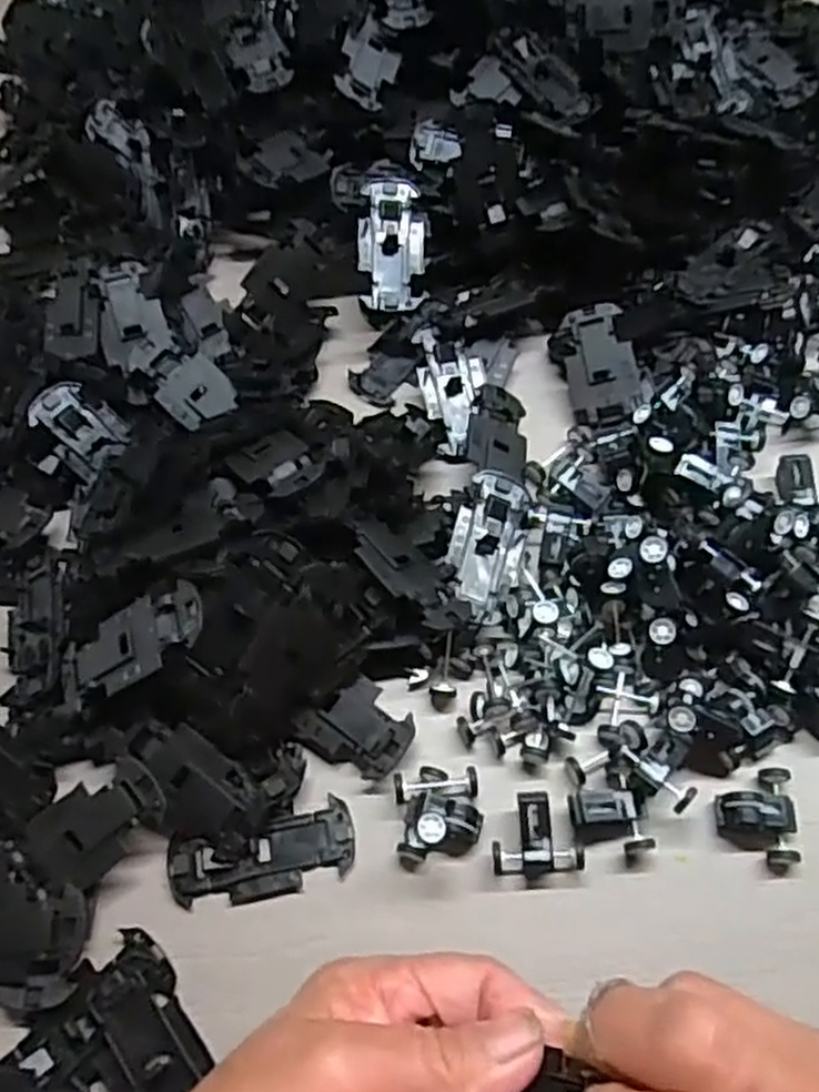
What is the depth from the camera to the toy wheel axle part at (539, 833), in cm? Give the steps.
Edge pixels: (534, 791), (534, 885)
Actual span across the line of sight ≈ 3.3 cm
Span in the image = 885 − 791 = 94 px
Focal length ≈ 840 px
Depth = focal length × actual span ÷ span in the image = 840 × 3.3 ÷ 94 = 29.5 cm
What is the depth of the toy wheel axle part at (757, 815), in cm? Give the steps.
Edge pixels: (776, 766), (776, 876)
Actual span across the line of sight ≈ 3.8 cm
Span in the image = 876 − 766 = 110 px
Depth = focal length × actual span ÷ span in the image = 840 × 3.8 ÷ 110 = 29.0 cm
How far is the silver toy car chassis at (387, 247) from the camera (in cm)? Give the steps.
Edge pixels: (392, 177), (392, 316)
Actual span across the line of sight ≈ 6.5 cm
Span in the image = 316 − 177 = 139 px
Depth = focal length × actual span ÷ span in the image = 840 × 6.5 ÷ 139 = 39.3 cm
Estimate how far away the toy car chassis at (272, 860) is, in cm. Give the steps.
Edge pixels: (168, 886), (355, 834)
Actual span across the line of sight ≈ 6.7 cm
Span in the image = √((355 − 168)² + (886 − 834)²) = 194 px
Depth = focal length × actual span ÷ span in the image = 840 × 6.7 ÷ 194 = 29.0 cm
